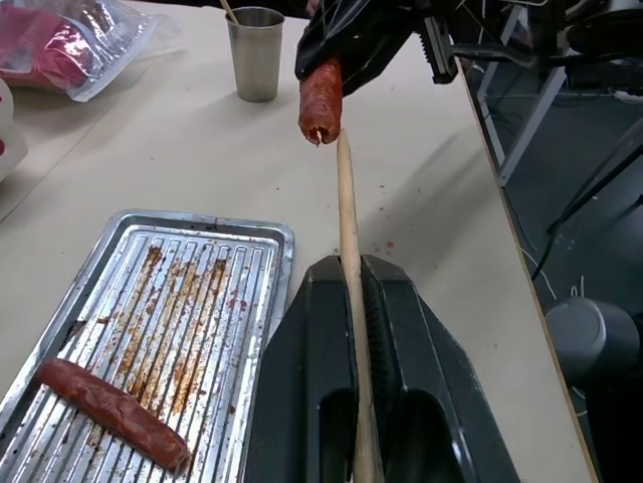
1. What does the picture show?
A gripper holds a wooden stick pointed at a sausage held by another gripper, above a table with a metal tray, a second sausage and a metal cup.
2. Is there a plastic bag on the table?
Yes, at the top left.
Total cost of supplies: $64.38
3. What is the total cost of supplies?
$64.38
4. Measure how much further back pixel (62, 152) is relative to pixel (63, 442). (Unit: mm) Leave out the unit.
174
5. From this vantage point, how far off is the cup at (255, 53)? (Unit: mm) Leave out the unit.
416
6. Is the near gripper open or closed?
The near gripper is closed around a wooden stick.
